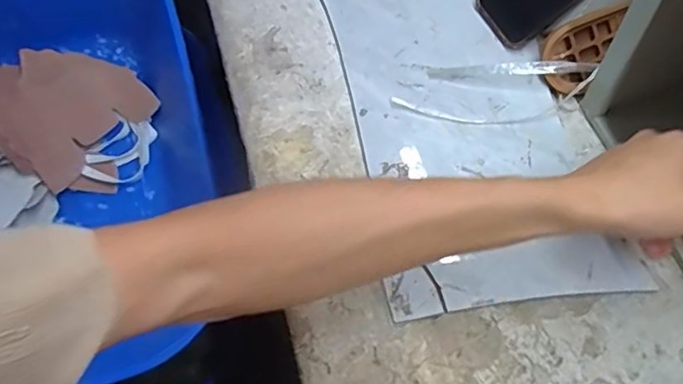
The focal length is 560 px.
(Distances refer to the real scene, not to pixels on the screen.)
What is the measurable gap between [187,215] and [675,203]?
288 mm

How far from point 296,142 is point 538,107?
21.8 cm

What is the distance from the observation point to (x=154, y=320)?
1.020 ft

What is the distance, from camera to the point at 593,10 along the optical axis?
1.510ft

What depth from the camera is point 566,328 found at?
0.414 metres

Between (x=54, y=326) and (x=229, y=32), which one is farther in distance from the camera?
(x=229, y=32)

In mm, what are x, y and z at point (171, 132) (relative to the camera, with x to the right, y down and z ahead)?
(-246, -93, 874)

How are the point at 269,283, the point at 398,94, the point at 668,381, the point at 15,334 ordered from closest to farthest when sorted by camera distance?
the point at 15,334
the point at 269,283
the point at 668,381
the point at 398,94

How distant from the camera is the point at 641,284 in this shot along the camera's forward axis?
418mm

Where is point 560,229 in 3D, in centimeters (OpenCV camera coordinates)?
(13.6, 2.3, 33.3)

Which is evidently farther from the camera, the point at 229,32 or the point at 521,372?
the point at 229,32

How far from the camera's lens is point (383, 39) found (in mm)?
522

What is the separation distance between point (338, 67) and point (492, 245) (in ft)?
0.833

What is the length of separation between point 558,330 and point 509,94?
0.207 m

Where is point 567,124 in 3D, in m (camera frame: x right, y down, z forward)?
(0.204, -0.060, 0.476)

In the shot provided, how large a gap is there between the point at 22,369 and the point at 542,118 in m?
0.404

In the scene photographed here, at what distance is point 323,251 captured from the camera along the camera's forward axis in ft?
1.059

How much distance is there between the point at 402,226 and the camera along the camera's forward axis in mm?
326

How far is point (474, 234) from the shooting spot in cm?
33.6

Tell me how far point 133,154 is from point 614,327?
2.311ft

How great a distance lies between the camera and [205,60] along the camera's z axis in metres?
0.890

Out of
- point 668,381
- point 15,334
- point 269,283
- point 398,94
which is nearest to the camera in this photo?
point 15,334

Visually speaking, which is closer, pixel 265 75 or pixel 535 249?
pixel 535 249
